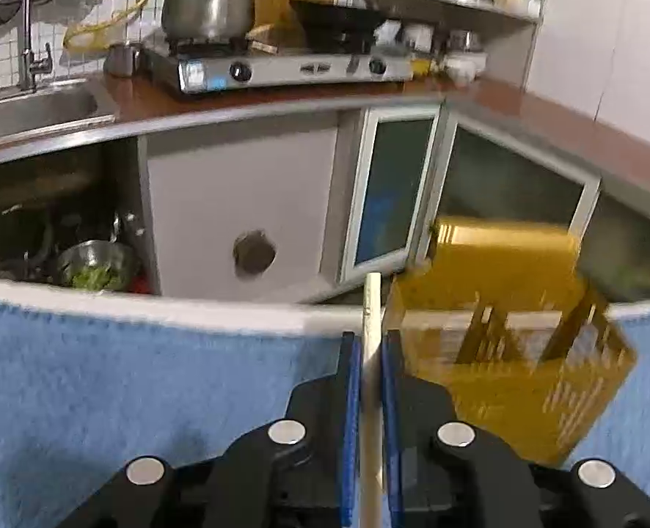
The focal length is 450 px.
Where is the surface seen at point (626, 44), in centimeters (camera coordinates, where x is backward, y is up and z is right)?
(-120.4, 77.2, 105.3)

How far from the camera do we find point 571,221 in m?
1.064

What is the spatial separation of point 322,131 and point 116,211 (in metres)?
0.630

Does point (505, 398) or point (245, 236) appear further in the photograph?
point (245, 236)

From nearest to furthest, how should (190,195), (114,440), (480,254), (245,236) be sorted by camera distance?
1. (480,254)
2. (114,440)
3. (190,195)
4. (245,236)

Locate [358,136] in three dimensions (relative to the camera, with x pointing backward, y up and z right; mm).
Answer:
(-1187, 344, 87)

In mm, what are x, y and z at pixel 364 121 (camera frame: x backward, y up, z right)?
(-1161, 378, 103)

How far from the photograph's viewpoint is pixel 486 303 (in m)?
0.286

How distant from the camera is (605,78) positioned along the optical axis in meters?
1.318

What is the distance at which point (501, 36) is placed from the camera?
1.602 metres

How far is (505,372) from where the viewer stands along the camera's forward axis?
0.711ft

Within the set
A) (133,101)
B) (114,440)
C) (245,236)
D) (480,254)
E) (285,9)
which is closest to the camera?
(480,254)

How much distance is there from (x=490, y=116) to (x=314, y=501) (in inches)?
50.96

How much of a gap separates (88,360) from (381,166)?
1.097m

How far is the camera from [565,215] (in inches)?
42.62

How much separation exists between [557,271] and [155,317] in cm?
33.3

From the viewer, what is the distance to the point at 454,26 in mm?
1696

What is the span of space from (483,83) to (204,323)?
154.5 centimetres

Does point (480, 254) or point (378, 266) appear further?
point (378, 266)

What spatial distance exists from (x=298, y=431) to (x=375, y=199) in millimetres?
1330

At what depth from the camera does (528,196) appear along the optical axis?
1175 millimetres

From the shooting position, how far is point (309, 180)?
1253 millimetres

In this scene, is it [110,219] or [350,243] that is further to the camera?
[350,243]
